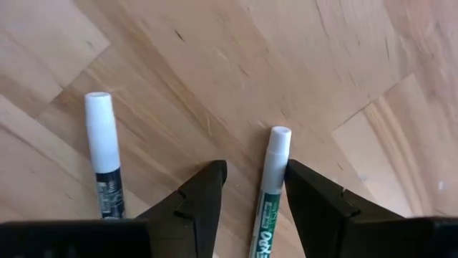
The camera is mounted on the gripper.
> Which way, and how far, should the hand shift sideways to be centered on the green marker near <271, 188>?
right: 0.5cm
